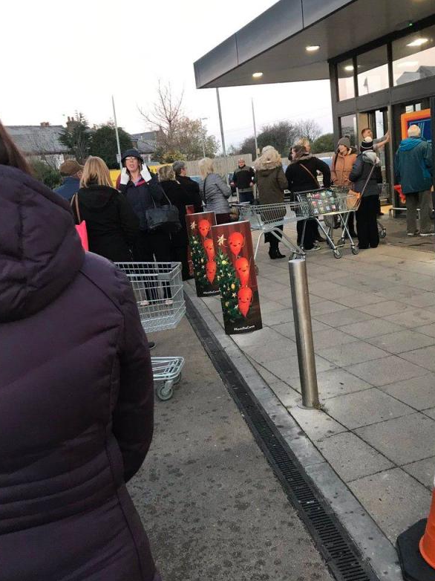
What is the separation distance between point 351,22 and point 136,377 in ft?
35.8

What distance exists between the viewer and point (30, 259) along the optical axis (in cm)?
111

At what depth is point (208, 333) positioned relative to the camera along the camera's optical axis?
6449mm

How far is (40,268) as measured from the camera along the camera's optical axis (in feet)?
3.66

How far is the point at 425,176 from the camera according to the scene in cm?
995

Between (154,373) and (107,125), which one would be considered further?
(107,125)

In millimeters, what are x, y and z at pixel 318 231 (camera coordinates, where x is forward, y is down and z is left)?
(12099, -1267, -2178)

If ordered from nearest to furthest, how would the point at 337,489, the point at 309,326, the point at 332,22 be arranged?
the point at 337,489, the point at 309,326, the point at 332,22

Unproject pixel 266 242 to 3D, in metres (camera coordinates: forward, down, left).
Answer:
(12.32, -1.05, -1.06)

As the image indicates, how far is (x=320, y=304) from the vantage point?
270 inches

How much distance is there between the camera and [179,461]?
3.65 metres

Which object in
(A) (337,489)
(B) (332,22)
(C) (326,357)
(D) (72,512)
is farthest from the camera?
(B) (332,22)

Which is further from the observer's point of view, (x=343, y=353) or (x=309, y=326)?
(x=343, y=353)

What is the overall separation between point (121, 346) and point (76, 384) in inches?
5.8

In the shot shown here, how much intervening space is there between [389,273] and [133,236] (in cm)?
399

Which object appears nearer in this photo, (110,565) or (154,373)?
(110,565)

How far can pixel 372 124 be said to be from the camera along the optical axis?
14147 millimetres

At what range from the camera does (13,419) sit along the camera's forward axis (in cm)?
112

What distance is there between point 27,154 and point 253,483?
2.42 metres

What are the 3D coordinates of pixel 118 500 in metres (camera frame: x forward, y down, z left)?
(1.35, 0.50, 0.24)

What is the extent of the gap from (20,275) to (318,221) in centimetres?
866

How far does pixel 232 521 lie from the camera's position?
116 inches

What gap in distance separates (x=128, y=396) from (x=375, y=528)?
190 cm
